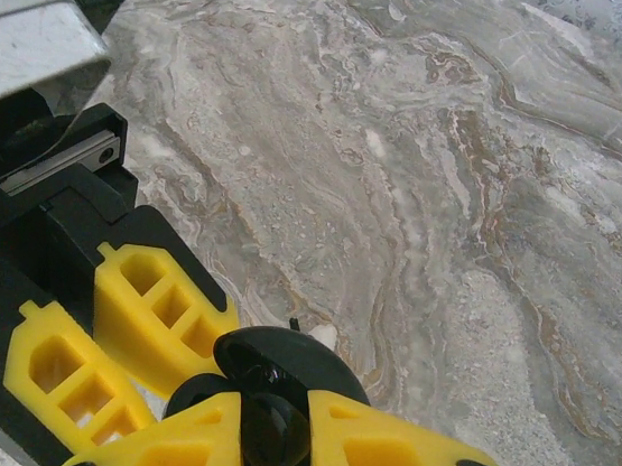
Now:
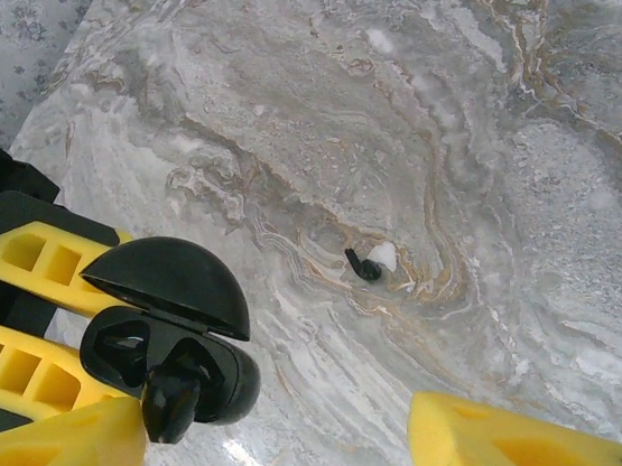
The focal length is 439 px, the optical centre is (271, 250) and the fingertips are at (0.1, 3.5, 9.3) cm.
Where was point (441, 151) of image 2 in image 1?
[401, 262]
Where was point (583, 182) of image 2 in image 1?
[505, 334]
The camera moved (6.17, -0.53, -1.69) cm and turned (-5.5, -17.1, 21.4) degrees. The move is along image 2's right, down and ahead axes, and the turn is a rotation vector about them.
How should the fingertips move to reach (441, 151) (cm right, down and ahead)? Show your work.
Same point in image 1: (401, 262)
Lens distortion: small
Without the rotation = (401, 262) rotated by (5.5, 17.1, -21.4) degrees = (547, 136)
Parallax in x = 547 - 441 = 106 px
Pixels from centre = 547 - 271 = 276 px
Depth = (focal length × move right - pixels from centre × move ahead) / parallax = (439 × 6.17 - 276 × (-1.69)) / 106 = (2708.63 - (-466.44)) / 106 = 3175.07 / 106 = 30.0 cm
Right of the camera = (x - centre x) × depth / focal length = (441 - 271) × 30.0 / 439 = 11.6 cm
Down from the camera = (y - centre y) × depth / focal length = (151 - 250) × 30.0 / 439 = -6.8 cm
From the fingertips = (right, down, depth) - fingertips = (11.6, -6.8, 30.0) - (0.1, 3.5, 9.3) = (11.5, -10.3, 20.7) cm
Between the fingers? no
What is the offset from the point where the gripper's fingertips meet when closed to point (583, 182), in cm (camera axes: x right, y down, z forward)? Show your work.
Same point in image 1: (505, 334)
Lens distortion: small
Without the rotation = (505, 334) rotated by (5.5, 17.1, -21.4) degrees = (719, 166)
Parallax in x = 719 - 583 = 136 px
Pixels from centre = 719 - 271 = 448 px
Depth = (focal length × move right - pixels from centre × move ahead) / parallax = (439 × 6.17 - 448 × (-1.69)) / 136 = (2708.63 - (-757.12)) / 136 = 3465.75 / 136 = 25.5 cm
Right of the camera ≈ 18.3 cm
Down from the camera ≈ -4.0 cm
From the fingertips = (right, down, depth) - fingertips = (18.3, -4.0, 25.5) - (0.1, 3.5, 9.3) = (18.2, -7.5, 16.2) cm
Between the fingers? no
